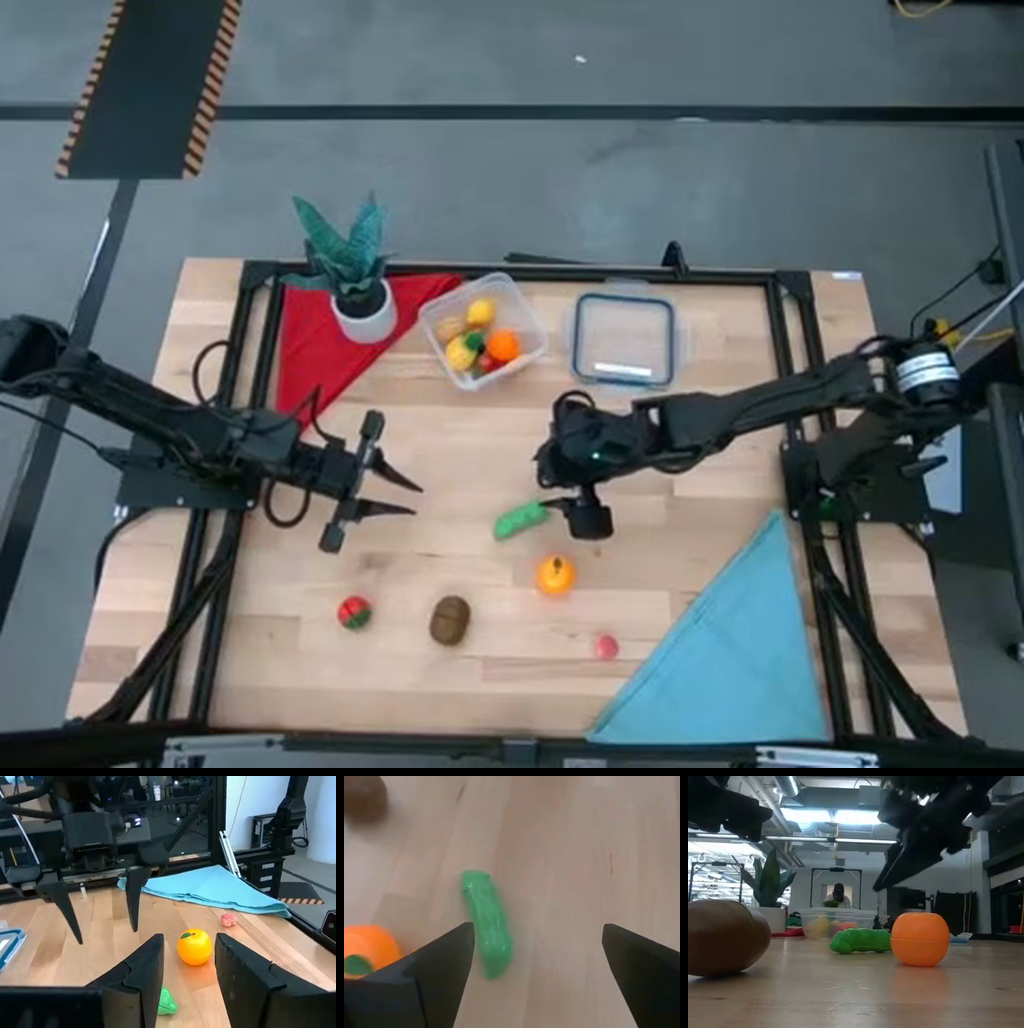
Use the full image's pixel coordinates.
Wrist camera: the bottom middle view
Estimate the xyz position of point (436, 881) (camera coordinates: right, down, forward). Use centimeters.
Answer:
(-7.0, -1.9, 21.3)

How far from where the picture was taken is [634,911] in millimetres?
211

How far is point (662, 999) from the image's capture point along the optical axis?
0.07 meters

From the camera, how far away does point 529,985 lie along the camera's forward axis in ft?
0.62

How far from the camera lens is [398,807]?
0.24m

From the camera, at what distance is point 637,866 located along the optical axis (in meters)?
0.23

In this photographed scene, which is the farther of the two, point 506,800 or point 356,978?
point 506,800

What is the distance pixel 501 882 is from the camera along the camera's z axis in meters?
0.21

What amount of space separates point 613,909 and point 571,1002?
9.2 cm

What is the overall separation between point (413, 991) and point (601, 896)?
0.19 m

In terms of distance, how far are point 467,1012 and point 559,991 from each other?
76 mm

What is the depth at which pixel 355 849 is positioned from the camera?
219 millimetres

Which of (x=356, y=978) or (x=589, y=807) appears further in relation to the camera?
(x=589, y=807)

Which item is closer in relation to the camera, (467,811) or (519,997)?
(519,997)

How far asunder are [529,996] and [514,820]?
0.17 meters

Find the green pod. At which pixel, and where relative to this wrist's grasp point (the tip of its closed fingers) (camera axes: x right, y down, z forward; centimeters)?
(486,924), offset (-3.1, 0.0, 6.6)

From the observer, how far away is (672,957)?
0.230ft

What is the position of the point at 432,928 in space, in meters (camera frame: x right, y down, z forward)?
(-0.069, 0.023, 0.199)
